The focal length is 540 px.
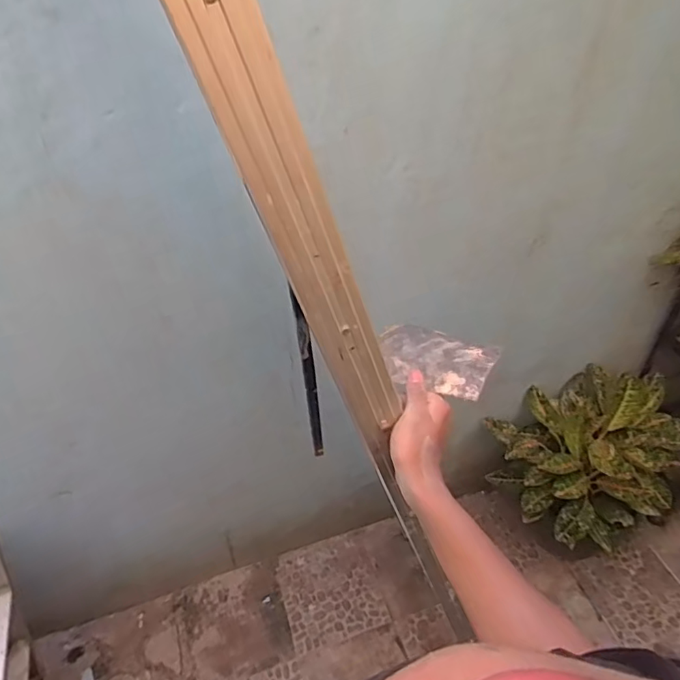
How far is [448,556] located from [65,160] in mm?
749

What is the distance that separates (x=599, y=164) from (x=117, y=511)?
4.644ft

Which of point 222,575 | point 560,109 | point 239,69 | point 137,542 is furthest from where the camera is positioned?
point 222,575

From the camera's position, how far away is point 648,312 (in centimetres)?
153.0

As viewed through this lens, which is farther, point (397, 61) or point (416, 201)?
point (416, 201)

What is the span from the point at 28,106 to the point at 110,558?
126.2cm

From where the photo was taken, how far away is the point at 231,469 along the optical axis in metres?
1.420

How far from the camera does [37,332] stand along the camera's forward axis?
3.204ft

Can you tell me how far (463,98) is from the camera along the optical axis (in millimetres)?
942

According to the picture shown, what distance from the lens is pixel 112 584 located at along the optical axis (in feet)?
5.314

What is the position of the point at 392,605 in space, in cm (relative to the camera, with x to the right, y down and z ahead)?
(16.7, 83.5, 170.4)

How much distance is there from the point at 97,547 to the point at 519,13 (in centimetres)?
157.7

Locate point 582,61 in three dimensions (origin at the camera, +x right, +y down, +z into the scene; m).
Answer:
(0.437, -0.501, 0.959)

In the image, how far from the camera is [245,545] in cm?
168.4

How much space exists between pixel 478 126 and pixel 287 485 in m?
1.035

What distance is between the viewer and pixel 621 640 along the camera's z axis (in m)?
1.660

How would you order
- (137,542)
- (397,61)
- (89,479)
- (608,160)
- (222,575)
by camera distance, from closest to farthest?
(397,61) → (608,160) → (89,479) → (137,542) → (222,575)

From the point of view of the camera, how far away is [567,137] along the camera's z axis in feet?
3.534

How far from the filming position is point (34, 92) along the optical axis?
0.725 meters

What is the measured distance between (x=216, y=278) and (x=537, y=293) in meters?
0.831

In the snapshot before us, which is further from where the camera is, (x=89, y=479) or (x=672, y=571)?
(x=672, y=571)

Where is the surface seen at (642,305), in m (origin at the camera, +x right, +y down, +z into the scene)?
(0.848, -0.097, 1.507)

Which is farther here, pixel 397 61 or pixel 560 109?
pixel 560 109
